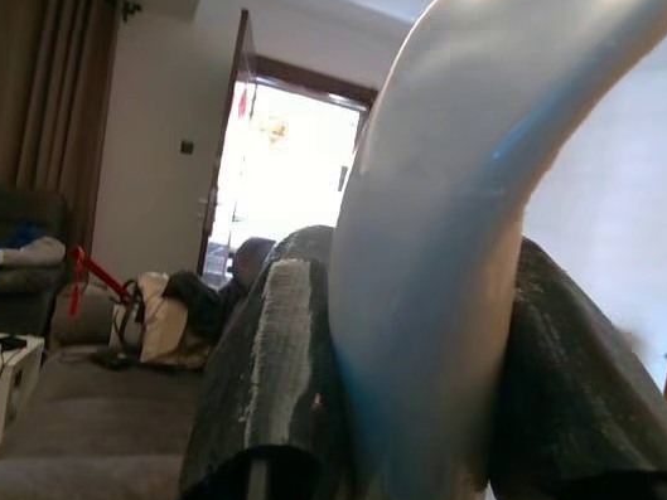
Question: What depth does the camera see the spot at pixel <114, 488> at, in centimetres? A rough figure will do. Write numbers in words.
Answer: eighty-three centimetres

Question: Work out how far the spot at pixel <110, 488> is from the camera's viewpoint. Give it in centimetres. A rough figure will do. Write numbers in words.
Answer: eighty-three centimetres

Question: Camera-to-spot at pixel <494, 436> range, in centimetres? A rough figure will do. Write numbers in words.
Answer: six centimetres

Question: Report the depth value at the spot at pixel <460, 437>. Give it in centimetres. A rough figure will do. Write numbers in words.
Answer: six centimetres

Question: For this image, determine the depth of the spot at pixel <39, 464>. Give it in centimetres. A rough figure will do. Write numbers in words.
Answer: eighty-seven centimetres

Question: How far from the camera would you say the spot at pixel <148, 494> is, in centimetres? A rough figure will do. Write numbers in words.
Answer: eighty-four centimetres

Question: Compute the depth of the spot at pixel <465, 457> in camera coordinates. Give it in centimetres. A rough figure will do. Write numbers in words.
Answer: six centimetres

